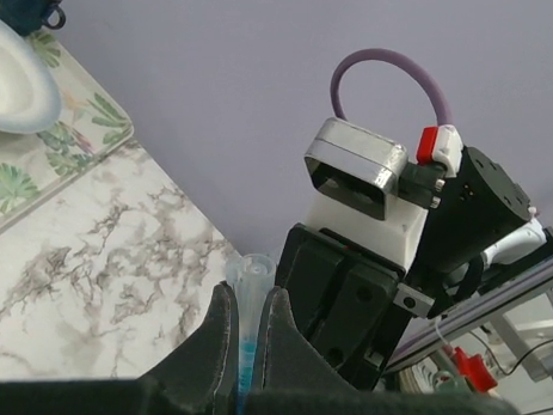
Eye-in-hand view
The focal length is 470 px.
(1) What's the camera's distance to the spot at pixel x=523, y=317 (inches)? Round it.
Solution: 37in, roughly.
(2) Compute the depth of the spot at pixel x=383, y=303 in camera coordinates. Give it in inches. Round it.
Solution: The spot at pixel x=383, y=303 sits about 8in away.
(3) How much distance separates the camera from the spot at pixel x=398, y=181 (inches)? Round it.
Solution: 8in from the camera.
